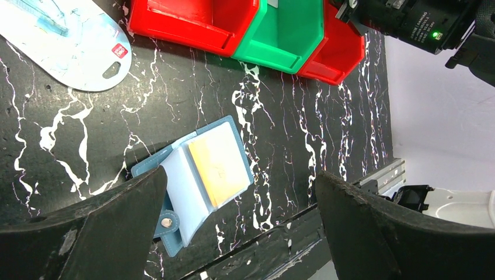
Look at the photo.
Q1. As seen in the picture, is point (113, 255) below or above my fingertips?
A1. Below

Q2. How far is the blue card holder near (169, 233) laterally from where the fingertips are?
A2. Left 0.064 metres

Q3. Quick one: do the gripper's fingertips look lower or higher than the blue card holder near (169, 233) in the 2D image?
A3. Higher

